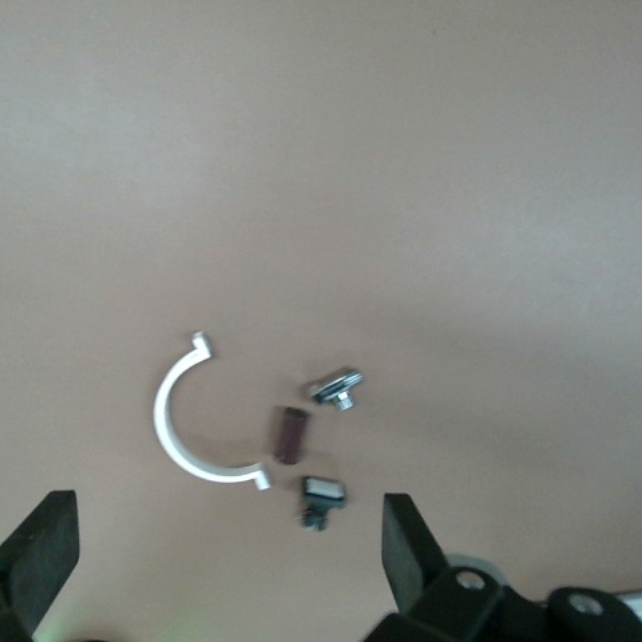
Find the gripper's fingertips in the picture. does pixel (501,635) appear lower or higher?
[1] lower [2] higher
1
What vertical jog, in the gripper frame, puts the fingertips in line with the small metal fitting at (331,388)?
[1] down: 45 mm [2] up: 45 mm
1
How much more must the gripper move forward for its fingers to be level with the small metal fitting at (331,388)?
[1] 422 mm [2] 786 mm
1
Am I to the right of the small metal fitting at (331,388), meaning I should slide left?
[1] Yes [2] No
2
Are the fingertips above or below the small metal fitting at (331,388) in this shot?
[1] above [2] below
2
